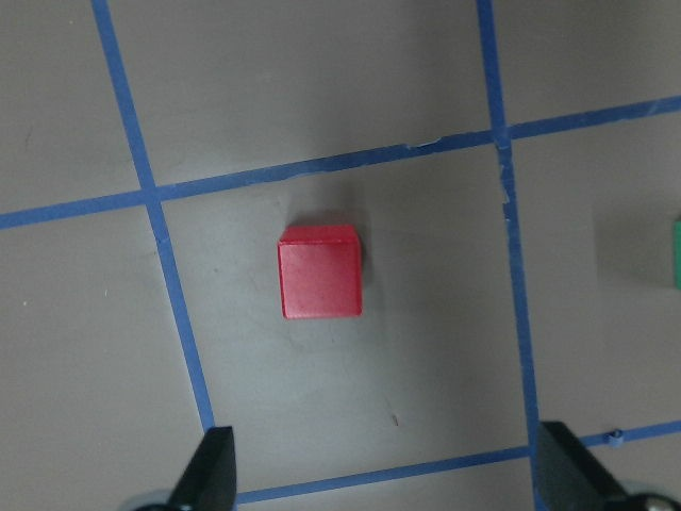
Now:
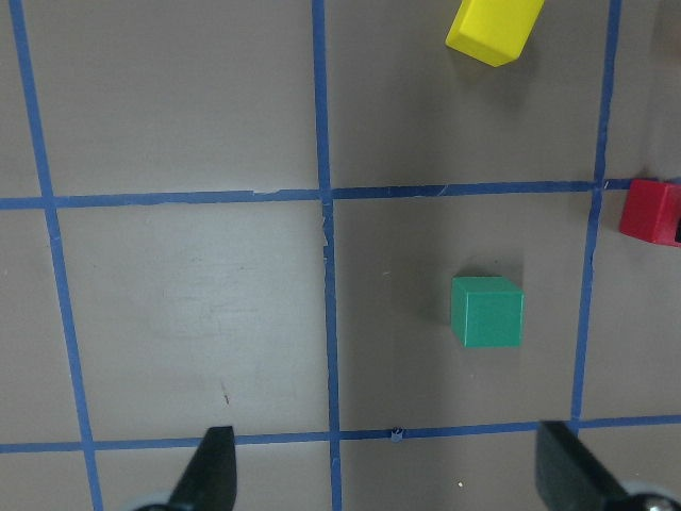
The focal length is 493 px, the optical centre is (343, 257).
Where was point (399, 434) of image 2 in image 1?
[619, 438]
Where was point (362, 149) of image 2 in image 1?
[544, 67]
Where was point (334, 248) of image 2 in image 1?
[517, 204]
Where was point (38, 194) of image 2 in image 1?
[137, 186]
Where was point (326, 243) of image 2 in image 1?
[506, 199]
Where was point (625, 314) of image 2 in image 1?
out of view
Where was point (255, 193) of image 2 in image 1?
[411, 146]
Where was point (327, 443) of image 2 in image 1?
[527, 460]
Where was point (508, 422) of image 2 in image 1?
out of view
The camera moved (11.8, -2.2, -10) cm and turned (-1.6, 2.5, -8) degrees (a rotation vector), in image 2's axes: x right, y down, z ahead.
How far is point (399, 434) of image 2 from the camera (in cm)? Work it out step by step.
In image 1: (619, 438)
Lens distortion: small
Without the rotation = (619, 438) rotated by (1.6, -2.5, 8) degrees = (563, 453)
Parallax in x = 563 - 399 = 164 px
Pixels from centre = 563 - 343 = 220 px
Depth = (focal length × move right - pixels from centre × move ahead) / parallax = (493 × 11.8 - 220 × (-10)) / 164 = (5817.4 - (-2200)) / 164 = 8017.4 / 164 = 48.9 cm
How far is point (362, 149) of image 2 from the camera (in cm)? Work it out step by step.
In image 1: (544, 67)
Lens distortion: small
Without the rotation = (544, 67) rotated by (1.6, -2.5, 8) degrees = (546, 83)
Parallax in x = 546 - 362 = 184 px
Pixels from centre = 546 - 343 = 203 px
Depth = (focal length × move right - pixels from centre × move ahead) / parallax = (493 × 11.8 - 203 × (-10)) / 184 = (5817.4 - (-2030)) / 184 = 7847.4 / 184 = 42.6 cm
